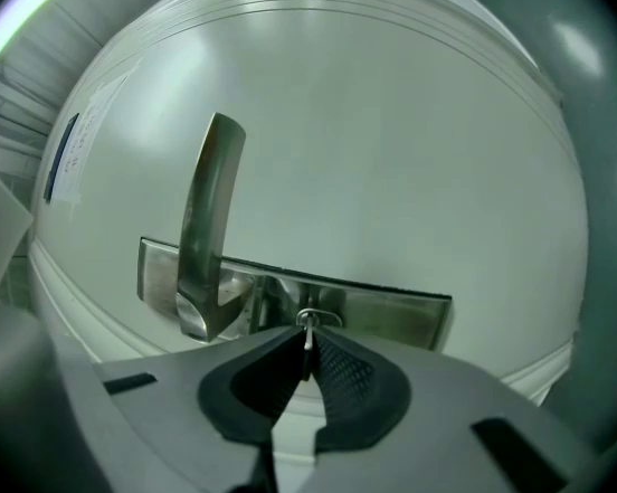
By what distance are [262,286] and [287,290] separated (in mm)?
21

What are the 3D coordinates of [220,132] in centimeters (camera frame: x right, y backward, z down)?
(-4.8, -7.5, -6.2)

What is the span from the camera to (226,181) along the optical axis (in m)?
0.088

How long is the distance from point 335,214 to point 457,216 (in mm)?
122

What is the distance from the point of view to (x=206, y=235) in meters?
0.081

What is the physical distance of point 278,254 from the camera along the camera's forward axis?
13.5 centimetres

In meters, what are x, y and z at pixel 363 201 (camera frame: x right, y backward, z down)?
(0.046, -0.133, -0.037)

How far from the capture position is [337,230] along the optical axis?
13.4 centimetres

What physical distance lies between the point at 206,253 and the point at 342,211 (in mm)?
102

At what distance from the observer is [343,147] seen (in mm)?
133

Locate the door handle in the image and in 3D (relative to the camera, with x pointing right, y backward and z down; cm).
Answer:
(206, 218), at (-5.3, -7.9, -1.4)

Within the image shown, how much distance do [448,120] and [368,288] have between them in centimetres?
20.8

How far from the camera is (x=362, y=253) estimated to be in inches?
5.25

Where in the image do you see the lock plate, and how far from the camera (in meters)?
[398, 310], 0.125 meters

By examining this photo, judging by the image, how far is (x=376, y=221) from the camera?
13.3 cm

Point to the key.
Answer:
(309, 328)

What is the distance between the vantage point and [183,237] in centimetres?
7.6
